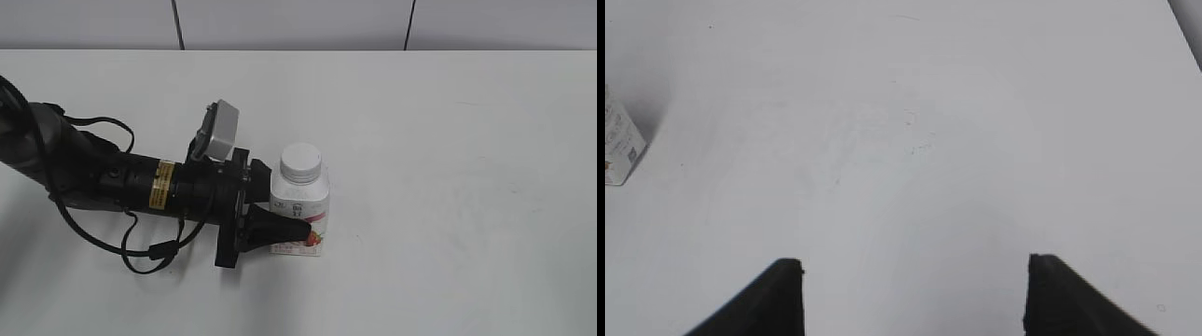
the bottle seen at (617, 146) along-axis offset from the fingertips (millimeters) ... 287
the bottle seen at (617, 146) side-to-side offset from the gripper axis (millimeters; count left as positive) ... 241
